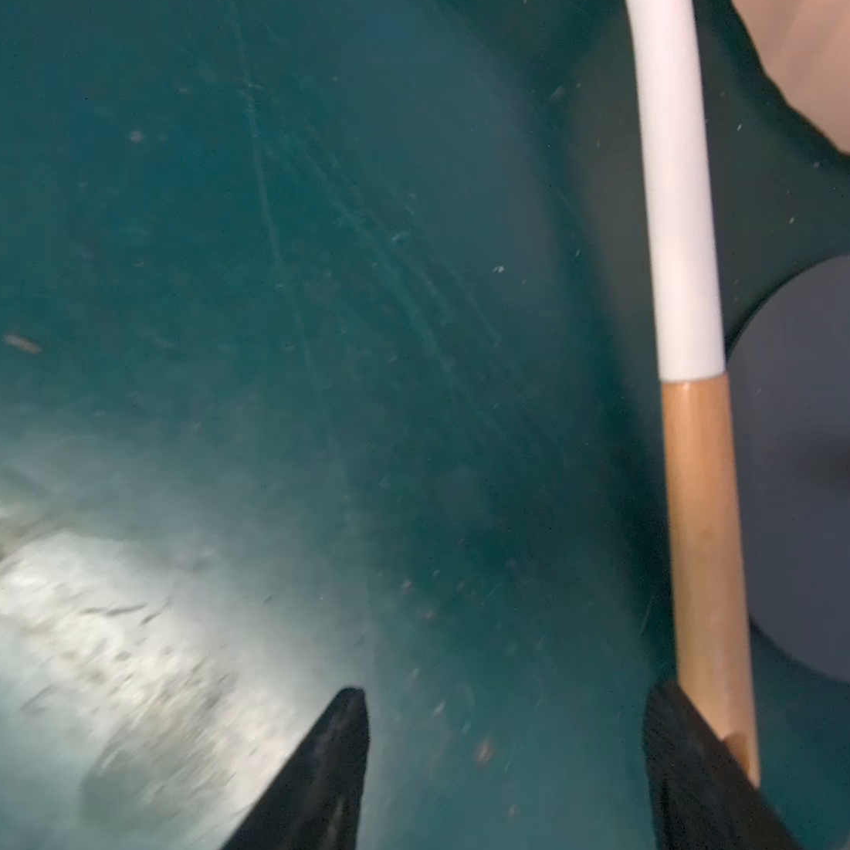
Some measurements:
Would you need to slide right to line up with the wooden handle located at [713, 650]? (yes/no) Yes
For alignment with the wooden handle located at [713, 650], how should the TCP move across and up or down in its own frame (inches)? right: 2.3, down: 0.9
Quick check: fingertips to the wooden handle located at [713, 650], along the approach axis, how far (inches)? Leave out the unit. 1.3
